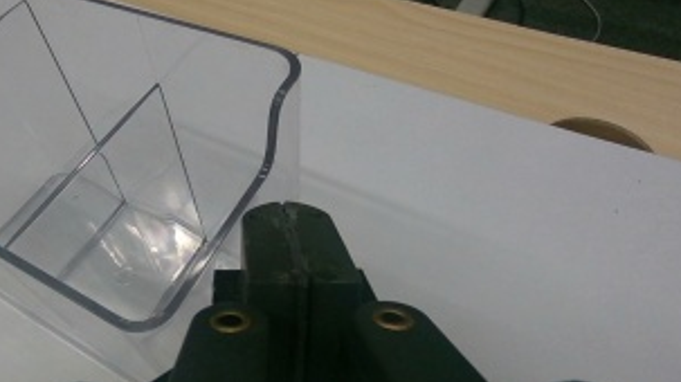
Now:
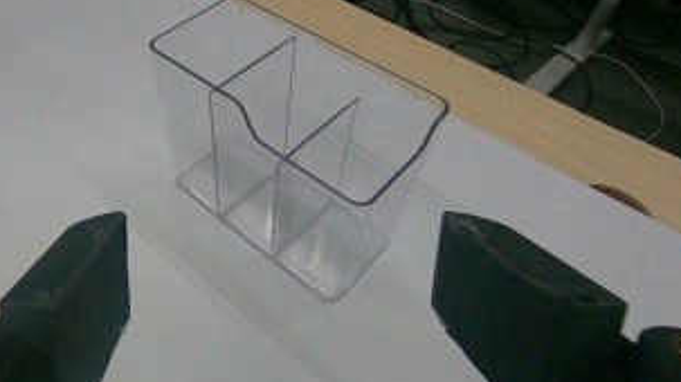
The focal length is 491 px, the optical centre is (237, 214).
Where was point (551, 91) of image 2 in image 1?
[482, 14]
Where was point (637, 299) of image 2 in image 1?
[673, 291]
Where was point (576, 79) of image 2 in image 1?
out of view
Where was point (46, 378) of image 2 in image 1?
on the gripper
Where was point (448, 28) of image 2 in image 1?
out of view
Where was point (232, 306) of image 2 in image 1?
out of view
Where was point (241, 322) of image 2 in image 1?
out of view
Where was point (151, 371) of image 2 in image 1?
out of view
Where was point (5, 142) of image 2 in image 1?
out of view
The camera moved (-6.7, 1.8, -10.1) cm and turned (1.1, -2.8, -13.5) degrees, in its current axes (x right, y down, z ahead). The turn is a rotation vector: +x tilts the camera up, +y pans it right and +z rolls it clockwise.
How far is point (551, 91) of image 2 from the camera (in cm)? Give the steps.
Match in image 1: (482, 14)
Lens distortion: small
Without the rotation = (482, 14) rotated by (-1.1, 2.8, 13.5) degrees = (551, 86)
Parallax in y = 86 - 91 = -5 px, too small to triangulate
Depth: about 130.6 cm
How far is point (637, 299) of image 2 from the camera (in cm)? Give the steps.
Match in image 1: (673, 291)
Lens distortion: small
Without the rotation = (673, 291) rotated by (-1.1, 2.8, 13.5) degrees = (687, 412)
Parallax in y = 412 - 299 = 113 px
Pixels from centre = 412 - 214 = 198 px
Depth = (focal length * move down - pixels from centre * move ahead) / parallax = (491 * 1.8 - 198 * (-10.1)) / 113 = (883.8 - (-1999.8)) / 113 = 2883.6 / 113 = 25.5 cm
